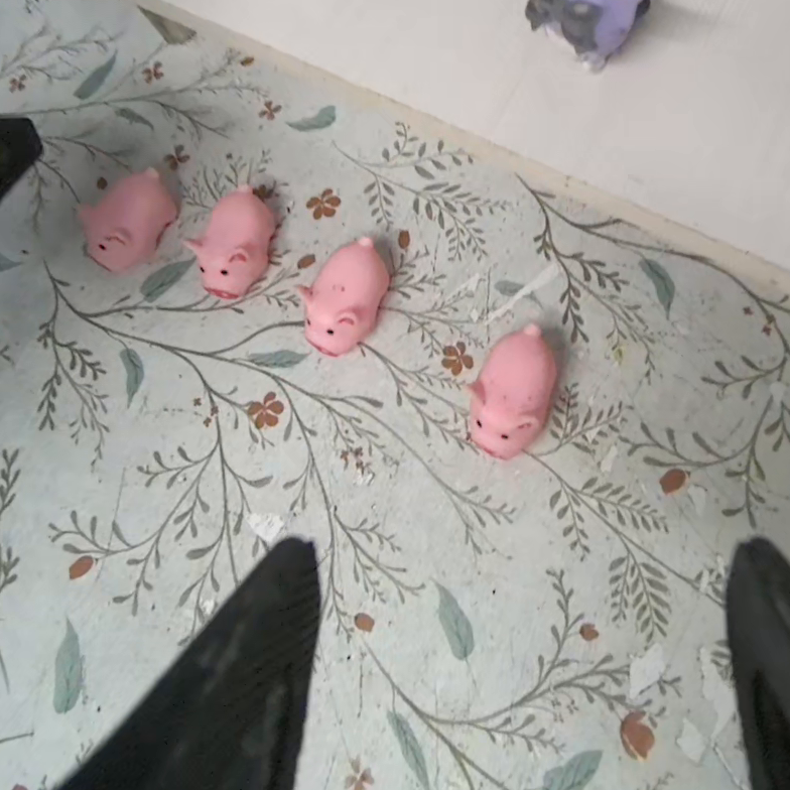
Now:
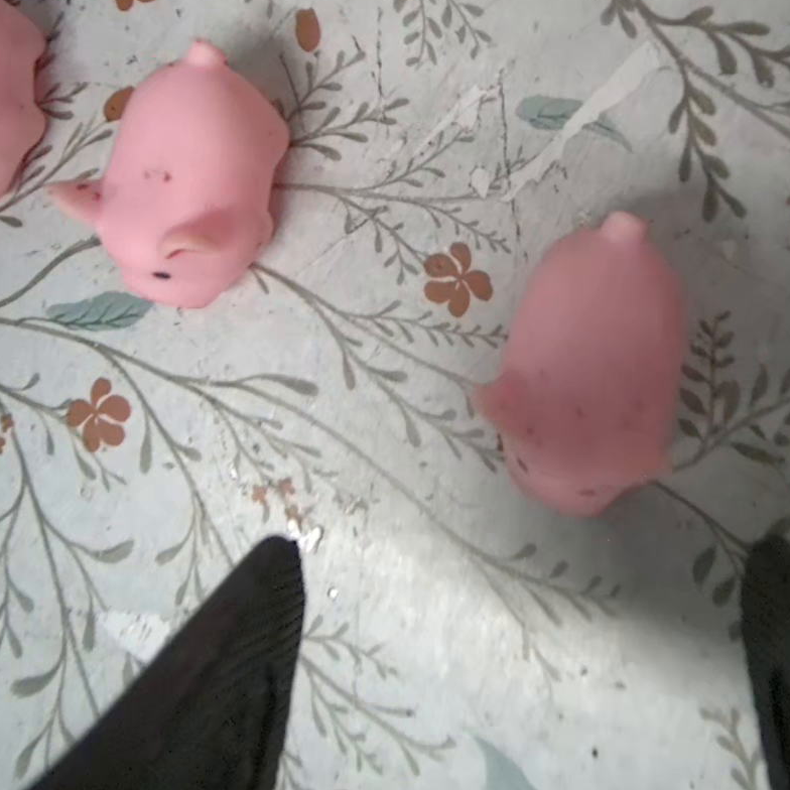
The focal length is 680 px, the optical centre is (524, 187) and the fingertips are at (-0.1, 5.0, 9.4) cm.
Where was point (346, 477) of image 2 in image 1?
[390, 448]
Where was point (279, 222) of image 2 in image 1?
[377, 324]
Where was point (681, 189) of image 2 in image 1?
[562, 327]
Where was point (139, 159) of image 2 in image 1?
[331, 280]
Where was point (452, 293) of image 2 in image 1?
[454, 364]
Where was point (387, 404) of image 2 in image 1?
[415, 414]
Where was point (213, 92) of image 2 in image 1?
[368, 256]
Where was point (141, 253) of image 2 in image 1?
[325, 319]
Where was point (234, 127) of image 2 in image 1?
[374, 273]
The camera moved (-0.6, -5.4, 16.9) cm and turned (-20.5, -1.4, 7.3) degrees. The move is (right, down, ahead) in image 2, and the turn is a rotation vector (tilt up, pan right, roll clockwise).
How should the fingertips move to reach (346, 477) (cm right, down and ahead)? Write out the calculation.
In image 1: (390, 448)
Lens distortion: small
With the camera's turn undone = (390, 448) rotated by (20.5, 1.4, -7.3) degrees = (433, 206)
Disparity in y = 206 - 477 = -271 px
Pixels from centre = 206 - 187 = 19 px
Depth = (focal length · move down - pixels from centre · move ahead) / disparity = (680 · (-5.4) - 19 · 16.9) / (-271) = (-3672 - 321.1) / (-271) = -3993.1 / (-271) = 14.7 cm
Right of the camera ≈ -3.9 cm
Down from the camera ≈ 5.9 cm
Offset = (right, down, depth) - fingertips = (-3.9, 5.9, 14.7) - (-0.1, 5.0, 9.4) = (-3.8, 0.9, 5.3) cm
Is that point where the fingertips would close? no
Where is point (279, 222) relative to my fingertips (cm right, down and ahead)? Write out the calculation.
In image 1: (377, 324)
Lens distortion: small, but non-square pixels can throw off triangulation
Depth ≈ 14.9 cm
Right of the camera = (x - centre x) · depth / focal length = (279 - 524) · 14.9 / 680 = -5.4 cm
Down from the camera = (y - centre y) · depth / focal length = (222 - 187) · 14.9 / 680 = 0.8 cm
Offset = (right, down, depth) - fingertips = (-5.4, 0.8, 14.9) - (-0.1, 5.0, 9.4) = (-5.3, -4.2, 5.5) cm
Is that point where the fingertips would close? no
